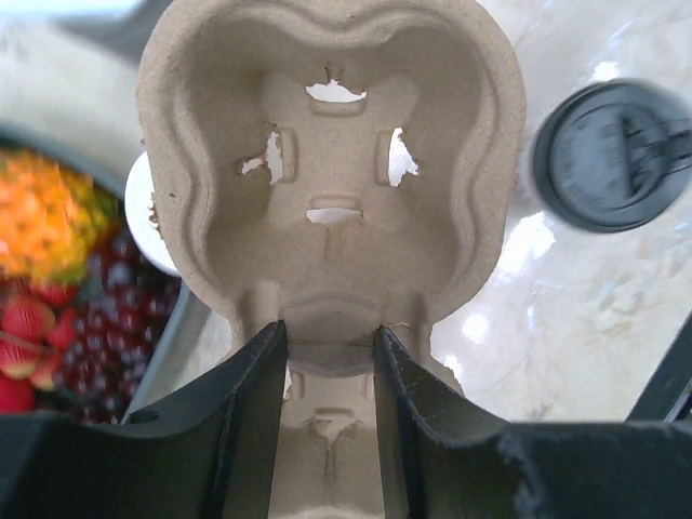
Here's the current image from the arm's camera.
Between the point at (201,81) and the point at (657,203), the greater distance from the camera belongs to the point at (657,203).
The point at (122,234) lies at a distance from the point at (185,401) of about 12.4 inches.
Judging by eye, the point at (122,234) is 13.6 inches from the camera.
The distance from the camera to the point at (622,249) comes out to 14.1 inches.
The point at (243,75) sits 5.0 inches from the camera.
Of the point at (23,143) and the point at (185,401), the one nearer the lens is the point at (185,401).
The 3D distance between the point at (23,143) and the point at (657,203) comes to 18.0 inches.
